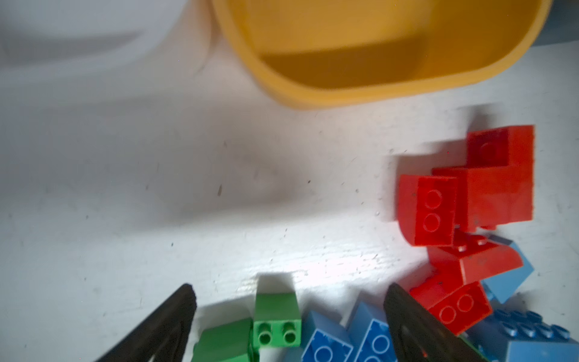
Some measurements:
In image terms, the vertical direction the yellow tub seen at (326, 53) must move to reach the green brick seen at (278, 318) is down.
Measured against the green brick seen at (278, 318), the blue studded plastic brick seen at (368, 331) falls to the right in the image.
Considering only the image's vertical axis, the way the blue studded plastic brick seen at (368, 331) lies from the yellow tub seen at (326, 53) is down.
